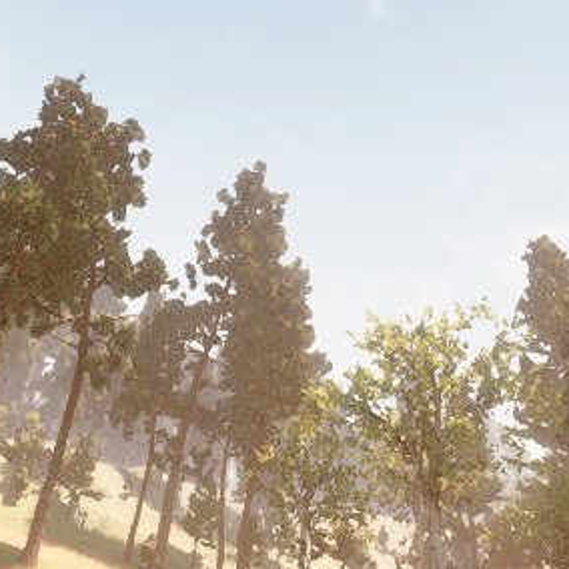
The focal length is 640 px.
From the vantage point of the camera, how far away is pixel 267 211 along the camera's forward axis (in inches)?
2814

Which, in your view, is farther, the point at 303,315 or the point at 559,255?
the point at 559,255

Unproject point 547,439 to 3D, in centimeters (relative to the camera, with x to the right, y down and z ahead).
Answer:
(2724, 1588, 7712)

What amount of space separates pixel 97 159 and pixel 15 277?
14.3m

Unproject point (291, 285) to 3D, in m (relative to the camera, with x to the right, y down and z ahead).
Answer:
(0.13, -0.29, 67.87)

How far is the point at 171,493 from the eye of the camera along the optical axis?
204 ft

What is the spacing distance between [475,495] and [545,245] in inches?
1193

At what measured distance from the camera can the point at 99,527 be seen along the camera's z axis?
7031 centimetres

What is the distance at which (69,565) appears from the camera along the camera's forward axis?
5015 centimetres

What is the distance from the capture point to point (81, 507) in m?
73.5

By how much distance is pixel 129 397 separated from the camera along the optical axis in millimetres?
61366

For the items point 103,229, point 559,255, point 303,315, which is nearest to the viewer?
point 103,229

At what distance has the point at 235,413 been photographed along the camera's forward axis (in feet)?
227

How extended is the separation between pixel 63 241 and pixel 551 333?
56284 mm

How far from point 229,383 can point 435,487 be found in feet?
86.4

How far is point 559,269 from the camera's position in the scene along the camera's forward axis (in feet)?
271

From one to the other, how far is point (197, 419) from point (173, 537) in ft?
67.1

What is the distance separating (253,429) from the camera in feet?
220

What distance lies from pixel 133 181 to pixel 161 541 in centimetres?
3284

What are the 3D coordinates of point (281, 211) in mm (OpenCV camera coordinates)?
(-883, -8618, 72788)

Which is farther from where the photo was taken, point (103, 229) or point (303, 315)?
point (303, 315)

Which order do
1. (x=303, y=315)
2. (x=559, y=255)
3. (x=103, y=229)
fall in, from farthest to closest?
1. (x=559, y=255)
2. (x=303, y=315)
3. (x=103, y=229)
